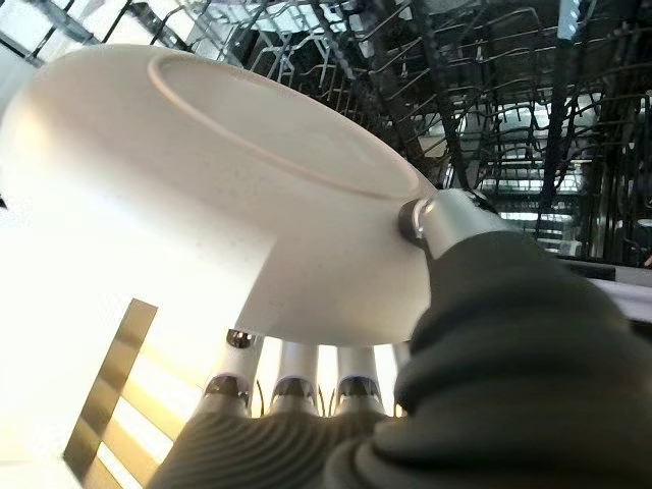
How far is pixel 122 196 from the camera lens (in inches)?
3.14

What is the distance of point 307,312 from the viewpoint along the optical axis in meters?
0.090

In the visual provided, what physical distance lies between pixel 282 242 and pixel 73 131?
0.198ft

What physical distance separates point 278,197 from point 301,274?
23 millimetres

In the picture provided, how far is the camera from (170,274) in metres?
0.084

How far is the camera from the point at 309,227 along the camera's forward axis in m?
0.088

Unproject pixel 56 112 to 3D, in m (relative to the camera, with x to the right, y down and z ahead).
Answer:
(-0.069, -0.036, 0.082)

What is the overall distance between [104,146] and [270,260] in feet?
0.168

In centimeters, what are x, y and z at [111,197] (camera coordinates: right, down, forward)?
(-5.3, -1.3, 8.0)

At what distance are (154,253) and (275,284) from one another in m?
0.033

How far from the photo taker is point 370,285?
0.094m

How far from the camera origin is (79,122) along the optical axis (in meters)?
0.081

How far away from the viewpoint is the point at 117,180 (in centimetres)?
8.0

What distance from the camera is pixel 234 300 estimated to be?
0.282 feet
